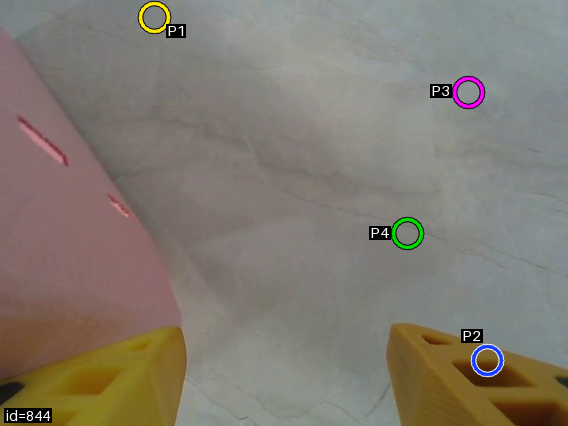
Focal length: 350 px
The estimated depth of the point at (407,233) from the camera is 0.169m.
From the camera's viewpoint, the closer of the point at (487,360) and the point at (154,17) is the point at (487,360).
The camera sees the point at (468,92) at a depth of 0.186m.
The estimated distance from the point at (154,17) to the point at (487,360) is 0.225m.
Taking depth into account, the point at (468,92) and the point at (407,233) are 0.086m apart.
